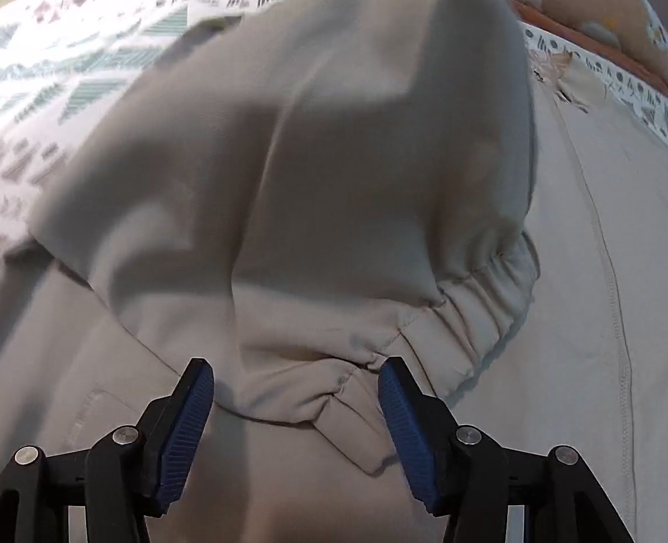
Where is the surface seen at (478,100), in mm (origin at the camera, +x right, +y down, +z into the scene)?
(43, -49, 89)

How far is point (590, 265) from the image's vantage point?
0.163m

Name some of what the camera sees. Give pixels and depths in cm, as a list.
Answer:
- elastic cuff (480,294): 12.7 cm

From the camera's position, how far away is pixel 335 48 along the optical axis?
0.084 metres

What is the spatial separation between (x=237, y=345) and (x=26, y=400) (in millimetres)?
98

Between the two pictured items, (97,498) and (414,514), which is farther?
(414,514)

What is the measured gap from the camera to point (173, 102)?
9.2 cm

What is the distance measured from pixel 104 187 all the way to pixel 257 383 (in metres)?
0.087

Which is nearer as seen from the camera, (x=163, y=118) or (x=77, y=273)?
(x=163, y=118)

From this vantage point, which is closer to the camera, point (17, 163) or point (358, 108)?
point (358, 108)

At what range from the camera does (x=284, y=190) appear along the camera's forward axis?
0.322 feet

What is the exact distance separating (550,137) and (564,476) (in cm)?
26.0

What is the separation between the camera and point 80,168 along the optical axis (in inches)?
4.06

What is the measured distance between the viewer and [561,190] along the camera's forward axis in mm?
195

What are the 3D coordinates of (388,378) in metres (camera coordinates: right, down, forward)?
(0.016, 0.031, 0.100)

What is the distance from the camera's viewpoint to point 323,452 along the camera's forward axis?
0.359ft

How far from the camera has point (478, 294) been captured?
0.127 meters

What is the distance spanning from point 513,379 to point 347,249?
0.294ft
